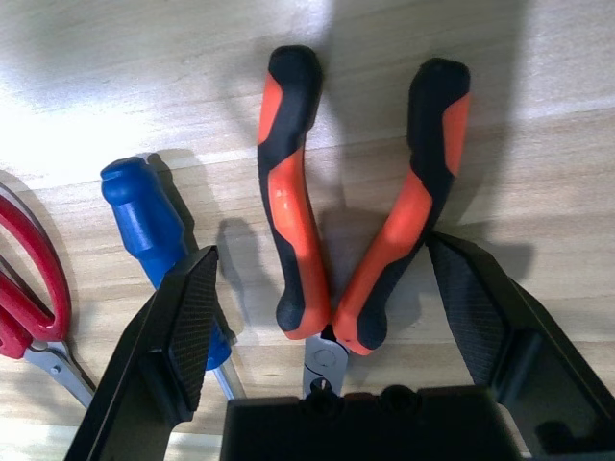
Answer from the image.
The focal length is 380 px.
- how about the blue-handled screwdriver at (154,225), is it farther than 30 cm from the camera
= no
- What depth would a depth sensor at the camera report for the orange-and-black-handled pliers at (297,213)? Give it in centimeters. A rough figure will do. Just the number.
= 12
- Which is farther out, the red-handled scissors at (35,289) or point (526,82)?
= red-handled scissors at (35,289)
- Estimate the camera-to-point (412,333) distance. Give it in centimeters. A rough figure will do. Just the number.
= 15
